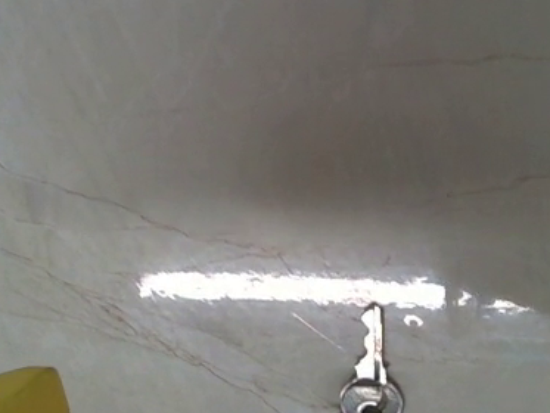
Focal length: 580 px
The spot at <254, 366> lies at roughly 14.0 centimetres from the camera.
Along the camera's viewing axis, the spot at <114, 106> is 13.1 centimetres out.
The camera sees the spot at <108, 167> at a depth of 13.6 centimetres.
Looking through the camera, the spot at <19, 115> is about 14.0 centimetres away.
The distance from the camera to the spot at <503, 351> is 11.9 centimetres.
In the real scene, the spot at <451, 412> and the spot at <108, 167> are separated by 9.5 centimetres, point to point.
